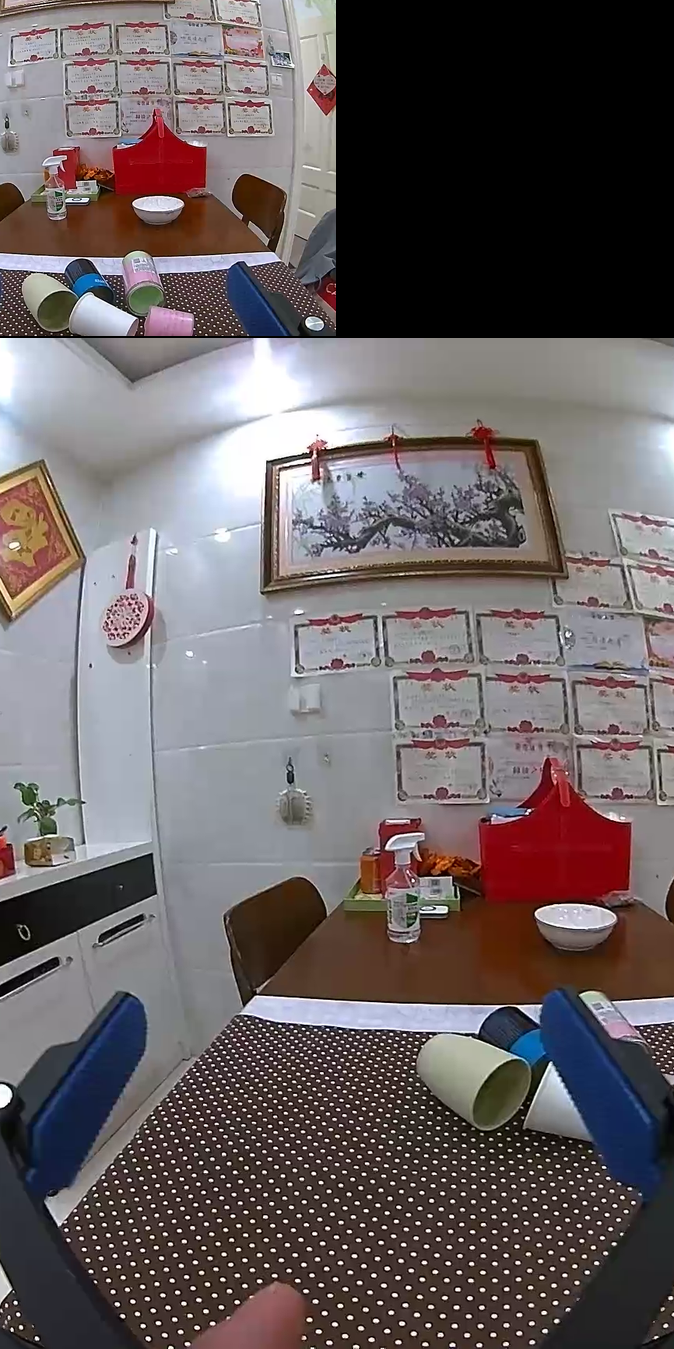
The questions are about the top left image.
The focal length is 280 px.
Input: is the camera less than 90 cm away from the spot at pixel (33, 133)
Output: No.
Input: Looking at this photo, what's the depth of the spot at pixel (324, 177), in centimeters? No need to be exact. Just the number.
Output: 223
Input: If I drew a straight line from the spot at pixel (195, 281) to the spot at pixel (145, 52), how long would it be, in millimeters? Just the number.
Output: 1157
